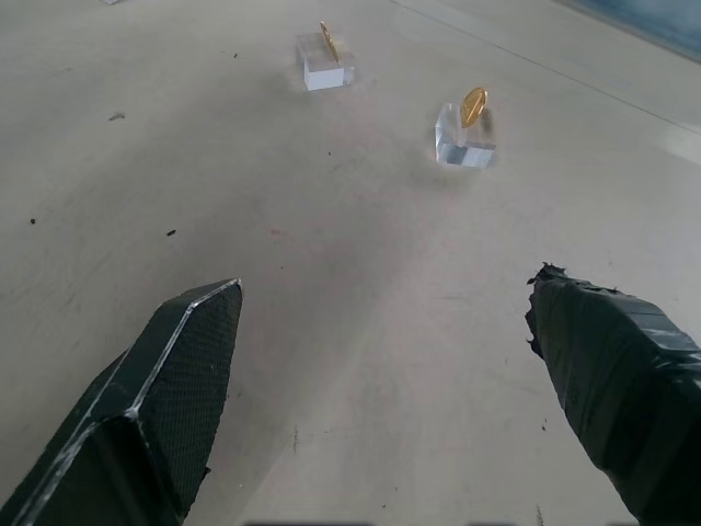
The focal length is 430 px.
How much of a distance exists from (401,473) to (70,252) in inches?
6.04

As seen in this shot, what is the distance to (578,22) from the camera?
334 mm

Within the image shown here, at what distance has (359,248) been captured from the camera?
194mm

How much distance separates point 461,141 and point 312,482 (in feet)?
0.61

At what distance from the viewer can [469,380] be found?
6.48 inches

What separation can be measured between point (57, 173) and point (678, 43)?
0.43 meters

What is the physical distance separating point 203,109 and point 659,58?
329mm

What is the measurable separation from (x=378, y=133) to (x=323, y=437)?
0.16m

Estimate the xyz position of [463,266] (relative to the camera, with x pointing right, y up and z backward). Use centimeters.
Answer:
(5.4, -0.4, -19.5)

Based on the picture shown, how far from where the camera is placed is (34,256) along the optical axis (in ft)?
0.56

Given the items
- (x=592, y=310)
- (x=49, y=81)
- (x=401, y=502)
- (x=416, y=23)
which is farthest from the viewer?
(x=416, y=23)

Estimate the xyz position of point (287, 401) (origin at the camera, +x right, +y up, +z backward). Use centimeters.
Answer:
(-2.0, -5.1, -15.4)

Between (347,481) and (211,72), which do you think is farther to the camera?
(211,72)

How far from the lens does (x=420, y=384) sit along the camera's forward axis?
0.16 meters

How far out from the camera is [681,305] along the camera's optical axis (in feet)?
0.65

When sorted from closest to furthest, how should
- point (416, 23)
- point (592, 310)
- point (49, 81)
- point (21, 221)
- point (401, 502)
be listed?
point (592, 310)
point (401, 502)
point (21, 221)
point (49, 81)
point (416, 23)

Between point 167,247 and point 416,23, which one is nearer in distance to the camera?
point 167,247

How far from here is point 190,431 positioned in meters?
0.07

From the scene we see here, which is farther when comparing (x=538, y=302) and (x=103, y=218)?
(x=103, y=218)

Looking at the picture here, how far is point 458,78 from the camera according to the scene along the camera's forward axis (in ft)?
0.89

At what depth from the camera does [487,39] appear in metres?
0.30

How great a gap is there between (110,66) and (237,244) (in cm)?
13.9

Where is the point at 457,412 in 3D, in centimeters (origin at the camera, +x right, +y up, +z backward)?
(4.1, -5.7, -15.7)
